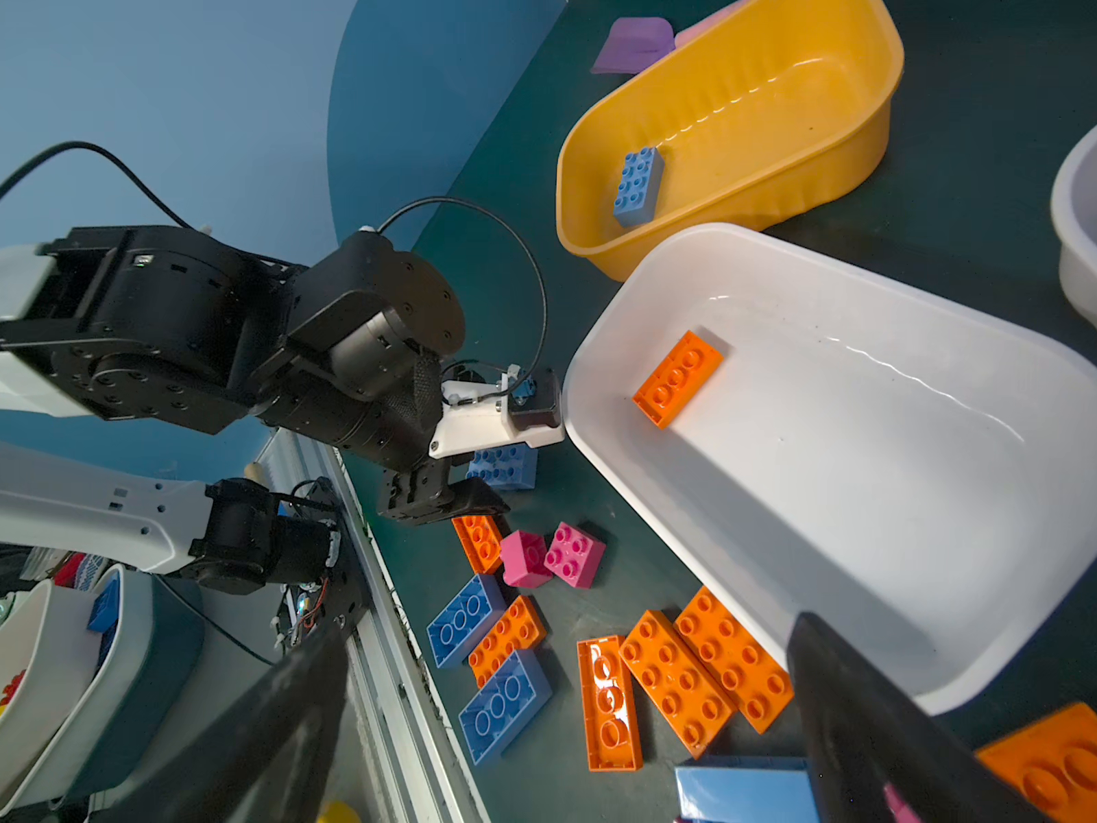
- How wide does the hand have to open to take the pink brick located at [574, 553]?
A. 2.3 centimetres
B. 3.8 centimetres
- B.
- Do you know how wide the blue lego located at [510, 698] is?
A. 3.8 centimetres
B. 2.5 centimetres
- A.
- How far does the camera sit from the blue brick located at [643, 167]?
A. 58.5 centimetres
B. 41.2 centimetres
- B.
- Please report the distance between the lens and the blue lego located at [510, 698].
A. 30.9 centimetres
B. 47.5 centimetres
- A.
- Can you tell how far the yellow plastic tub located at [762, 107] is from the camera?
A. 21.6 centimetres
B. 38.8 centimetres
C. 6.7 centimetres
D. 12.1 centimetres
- B.
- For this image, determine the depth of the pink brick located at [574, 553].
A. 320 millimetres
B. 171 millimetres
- A.
